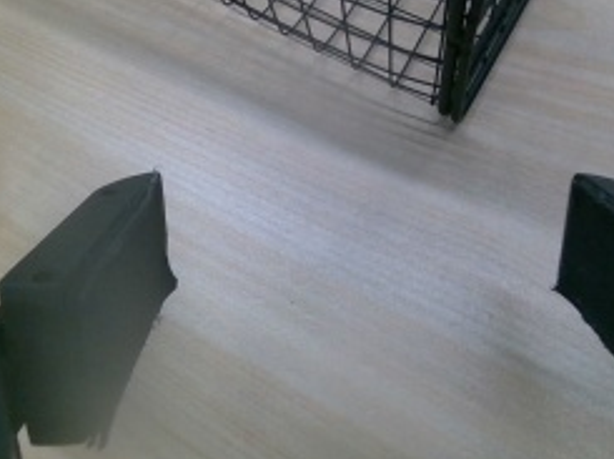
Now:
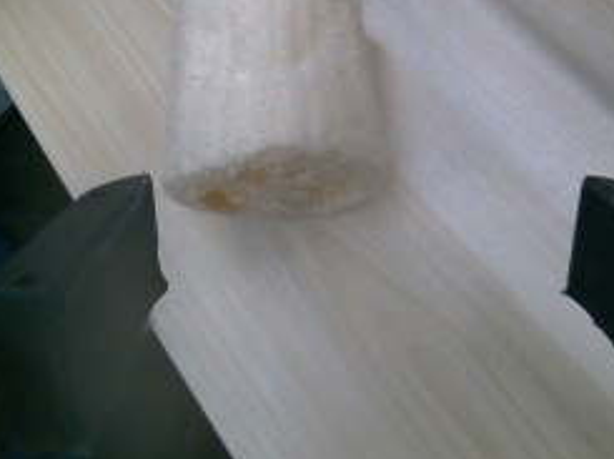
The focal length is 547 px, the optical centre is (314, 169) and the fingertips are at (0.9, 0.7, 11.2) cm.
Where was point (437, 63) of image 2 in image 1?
[10, 86]
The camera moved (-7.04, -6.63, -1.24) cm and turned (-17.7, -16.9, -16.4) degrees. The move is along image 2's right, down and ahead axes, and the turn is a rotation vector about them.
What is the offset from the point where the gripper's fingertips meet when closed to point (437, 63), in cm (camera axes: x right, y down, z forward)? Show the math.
Match in image 1: (10, 86)
Lens distortion: small
With the camera's turn undone = (10, 86) rotated by (17.7, 16.9, 16.4) degrees = (232, -145)
Shift in y = -145 - 63 = -208 px
Pixels from centre = -145 - 169 = -314 px
Depth = (focal length * move down - pixels from centre * move ahead) / shift = (547 * (-6.63) - (-314) * (-1.24)) / (-208) = (-3626.61 - 389.36) / (-208) = -4015.97 / (-208) = 19.3 cm
Right of the camera = (x - centre x) * depth / focal length = (437 - 314) * 19.3 / 547 = 4.3 cm
Down from the camera = (y - centre y) * depth / focal length = (63 - 169) * 19.3 / 547 = -3.7 cm
From the fingertips = (right, down, depth) - fingertips = (4.3, -3.7, 19.3) - (0.9, 0.7, 11.2) = (3.4, -4.4, 8.1) cm
Between the fingers? no
